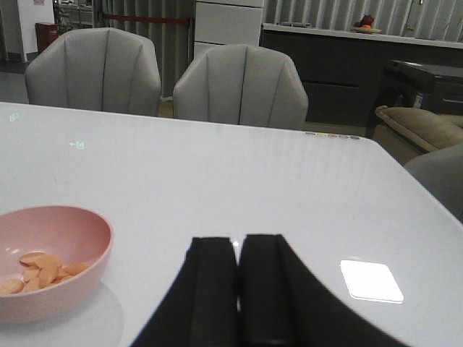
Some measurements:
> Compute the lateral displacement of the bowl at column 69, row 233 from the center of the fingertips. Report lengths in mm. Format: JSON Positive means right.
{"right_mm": -174}
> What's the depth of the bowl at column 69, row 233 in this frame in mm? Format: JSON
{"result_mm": 380}
